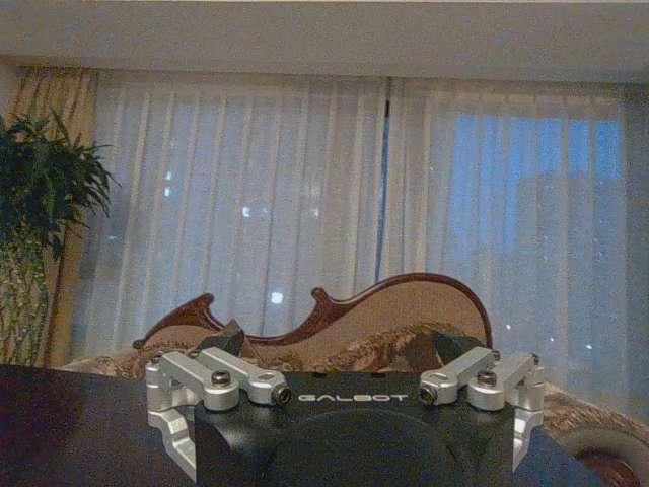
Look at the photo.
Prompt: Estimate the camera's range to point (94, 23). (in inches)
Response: 84.3 inches

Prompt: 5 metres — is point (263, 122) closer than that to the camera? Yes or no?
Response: Yes

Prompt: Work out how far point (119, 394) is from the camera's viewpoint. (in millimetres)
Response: 610 millimetres

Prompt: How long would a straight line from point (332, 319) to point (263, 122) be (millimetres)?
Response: 1512 millimetres

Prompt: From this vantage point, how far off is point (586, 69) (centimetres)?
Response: 217.4 centimetres

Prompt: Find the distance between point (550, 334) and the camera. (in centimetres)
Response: 239.1 centimetres

